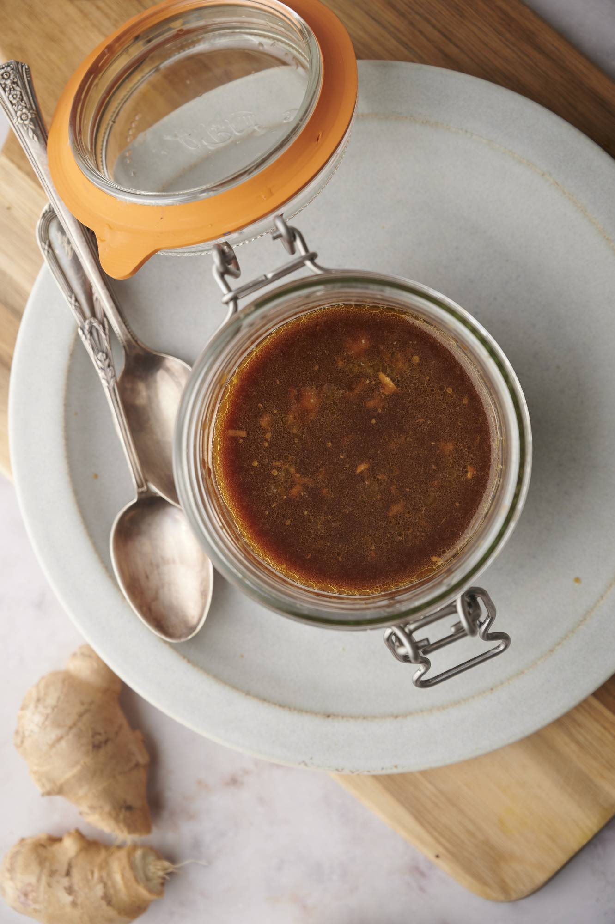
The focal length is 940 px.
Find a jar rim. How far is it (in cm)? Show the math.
Position in the image: (348, 603)
Edges: (232, 581), (490, 334)
Size in pixels = √((490 − 232)² + (581 − 334)²) = 357 px
Real size ≈ 10.0 cm
Distance = focal length × real size ÷ size in pixels = 940 × 10.0 ÷ 357 = 26.3 cm
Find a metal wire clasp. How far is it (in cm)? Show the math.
Position in the image: (458, 631)
Edges: (396, 657), (495, 615)
Size in pixels = √((495 − 396)² + (657 − 615)²) = 108 px
Real size ≈ 3.0 cm
Distance = focal length × real size ÷ size in pixels = 940 × 3.0 ÷ 108 = 26.1 cm
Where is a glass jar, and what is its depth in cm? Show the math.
Position in the image: (491, 506)
Edges: (222, 251), (469, 665)
Size in pixels = √((469 − 222)² + (665 − 251)²) = 482 px
Real size ≈ 13.7 cm
Distance = focal length × real size ÷ size in pixels = 940 × 13.7 ÷ 482 = 26.7 cm
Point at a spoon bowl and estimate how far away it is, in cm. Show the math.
Position in the image: (152, 409)
Edges: (147, 348), (163, 496)
Size in pixels = √((163 − 147)² + (496 − 348)²) = 149 px
Real size ≈ 4.7 cm
Distance = focal length × real size ÷ size in pixels = 940 × 4.7 ÷ 149 = 29.7 cm
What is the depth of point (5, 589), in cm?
38.2
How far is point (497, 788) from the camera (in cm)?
31.4
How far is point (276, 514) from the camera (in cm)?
28.0
